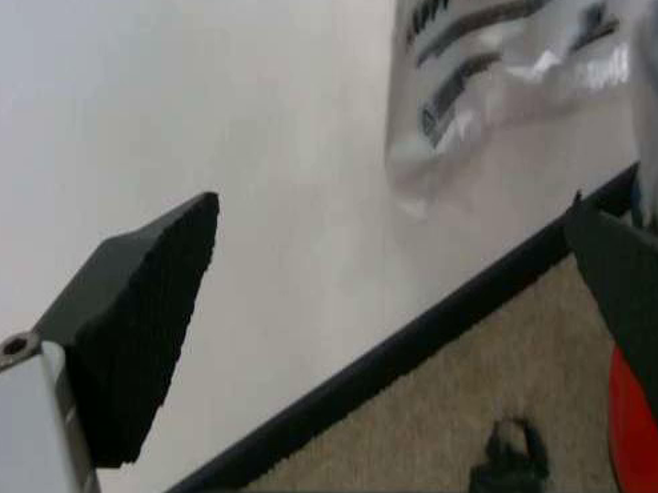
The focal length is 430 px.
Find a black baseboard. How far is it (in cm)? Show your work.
Location: (460, 324)
Opposite edges: (343, 371), (364, 402)
Size in pixels = sqrt((364 - 343)**2 + (402 - 371)**2) = 37 px
Actual size ~ 4.6 cm
Distance = focal length * actual size / size in pixels = 430 * 4.6 / 37 = 53.5 cm
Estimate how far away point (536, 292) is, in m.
0.54
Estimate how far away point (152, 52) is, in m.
0.32
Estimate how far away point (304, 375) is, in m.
0.48
